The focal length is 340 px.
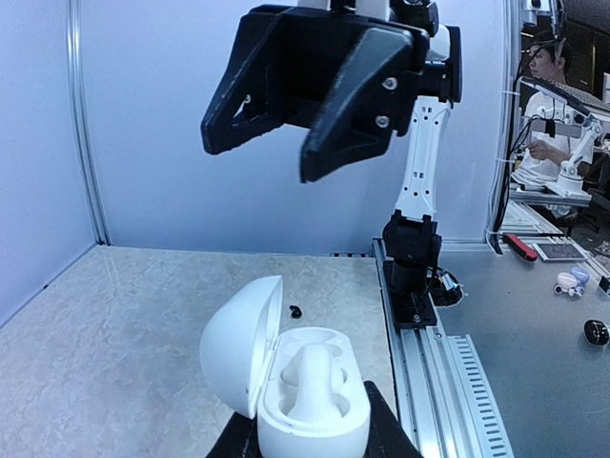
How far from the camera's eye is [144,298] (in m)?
0.571

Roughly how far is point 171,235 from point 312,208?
1.221 feet

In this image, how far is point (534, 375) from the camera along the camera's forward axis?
0.366 m

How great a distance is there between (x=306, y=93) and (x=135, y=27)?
2.353 ft

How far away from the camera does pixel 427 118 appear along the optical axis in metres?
0.460

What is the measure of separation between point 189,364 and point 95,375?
146mm

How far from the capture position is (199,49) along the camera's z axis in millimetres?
633

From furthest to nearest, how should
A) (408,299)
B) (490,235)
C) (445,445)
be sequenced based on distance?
(490,235) → (408,299) → (445,445)

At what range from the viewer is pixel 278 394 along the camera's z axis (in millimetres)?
65

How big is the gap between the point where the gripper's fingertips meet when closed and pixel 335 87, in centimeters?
10.7

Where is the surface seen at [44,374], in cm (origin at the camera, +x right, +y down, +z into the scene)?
(-39.8, 22.0, 37.0)

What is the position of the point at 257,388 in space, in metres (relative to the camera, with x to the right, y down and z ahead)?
(-0.011, 0.035, 0.069)

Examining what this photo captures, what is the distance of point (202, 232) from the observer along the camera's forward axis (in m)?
0.809

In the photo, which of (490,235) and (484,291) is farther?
(490,235)

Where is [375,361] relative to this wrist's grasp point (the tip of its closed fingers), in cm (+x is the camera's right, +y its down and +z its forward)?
(9.4, 13.1, 34.1)

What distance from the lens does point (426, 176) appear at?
47.2cm

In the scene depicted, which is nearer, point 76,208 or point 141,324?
point 141,324

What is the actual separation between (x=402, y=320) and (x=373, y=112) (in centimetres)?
40.6

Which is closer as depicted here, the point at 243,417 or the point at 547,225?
the point at 243,417

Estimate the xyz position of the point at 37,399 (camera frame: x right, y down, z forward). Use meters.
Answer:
(-0.380, 0.240, 0.326)

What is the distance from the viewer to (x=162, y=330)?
0.492 meters

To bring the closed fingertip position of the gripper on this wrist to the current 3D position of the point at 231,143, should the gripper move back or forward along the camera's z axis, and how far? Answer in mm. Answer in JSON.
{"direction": "forward", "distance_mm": 44}

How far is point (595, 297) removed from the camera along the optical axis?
0.499 meters

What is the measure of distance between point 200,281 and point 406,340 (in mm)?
394

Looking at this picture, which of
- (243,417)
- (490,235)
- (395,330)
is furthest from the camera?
(490,235)

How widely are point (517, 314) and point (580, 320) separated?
0.137 meters

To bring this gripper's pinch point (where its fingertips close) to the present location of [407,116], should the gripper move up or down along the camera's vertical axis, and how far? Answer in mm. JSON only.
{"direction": "up", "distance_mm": 110}
